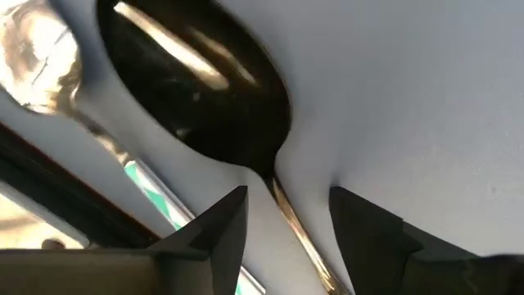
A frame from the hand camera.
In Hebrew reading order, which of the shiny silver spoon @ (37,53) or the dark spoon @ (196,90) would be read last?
the shiny silver spoon
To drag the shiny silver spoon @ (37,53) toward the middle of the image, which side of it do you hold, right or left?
right
